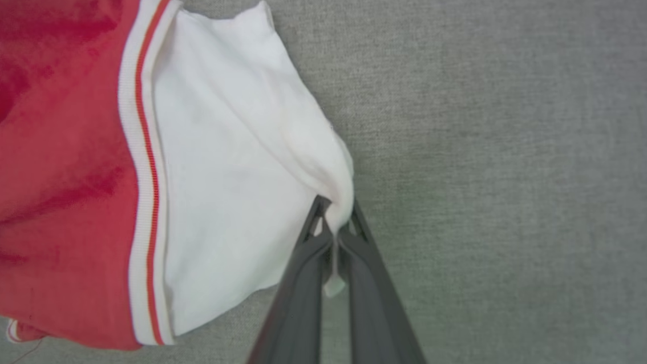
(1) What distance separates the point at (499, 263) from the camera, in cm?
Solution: Depth: 11.7cm.
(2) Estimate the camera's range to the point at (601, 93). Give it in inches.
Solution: The camera is 4.5in from the point at (601, 93).
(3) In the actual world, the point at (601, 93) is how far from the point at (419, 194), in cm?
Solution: The distance is about 9.1cm.
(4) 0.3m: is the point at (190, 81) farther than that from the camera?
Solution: No.
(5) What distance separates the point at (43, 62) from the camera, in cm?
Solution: 13.5cm from the camera.
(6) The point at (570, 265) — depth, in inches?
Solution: 4.5in.
